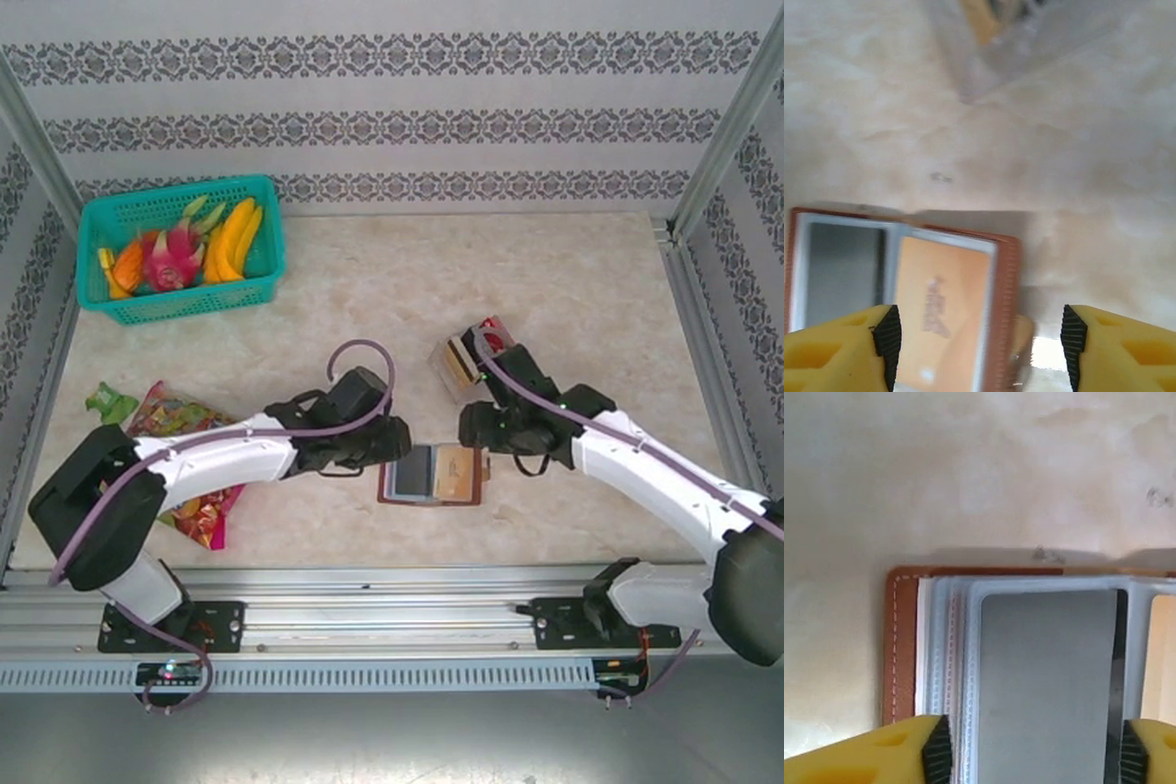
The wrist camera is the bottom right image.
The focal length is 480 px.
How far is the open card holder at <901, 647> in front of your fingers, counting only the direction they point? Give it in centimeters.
about 3.9 centimeters
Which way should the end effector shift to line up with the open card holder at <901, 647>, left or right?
left
